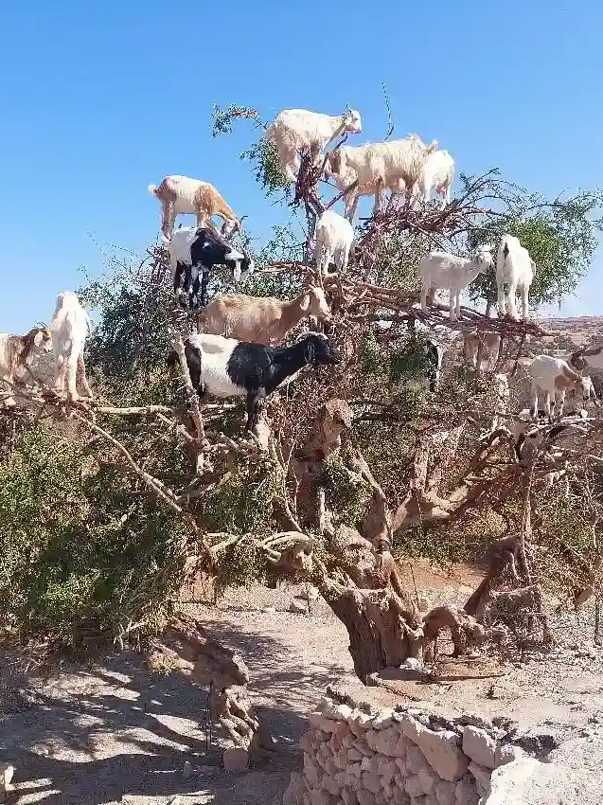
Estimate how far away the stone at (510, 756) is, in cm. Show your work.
Opposite edges: (492, 765), (526, 752)
Physical span ≈ 25.5 cm
Apparent span = √((526 - 492)² + (765 - 752)²) = 36 px
Focal length ≈ 730 px
Depth = focal length · physical span / apparent span = 730 · 25.5 / 36 = 517.1 cm
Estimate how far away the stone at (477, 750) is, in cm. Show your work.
Opposite edges: (479, 728), (479, 765)
Physical span ≈ 27.9 cm
Apparent span = 765 - 728 = 37 px
Depth = focal length · physical span / apparent span = 730 · 27.9 / 37 = 550.5 cm
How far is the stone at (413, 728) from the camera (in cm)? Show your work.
Opposite edges: (397, 717), (420, 736)
Physical span ≈ 25.1 cm
Apparent span = √((420 - 397)² + (736 - 717)²) = 30 px
Depth = focal length · physical span / apparent span = 730 · 25.1 / 30 = 610.8 cm
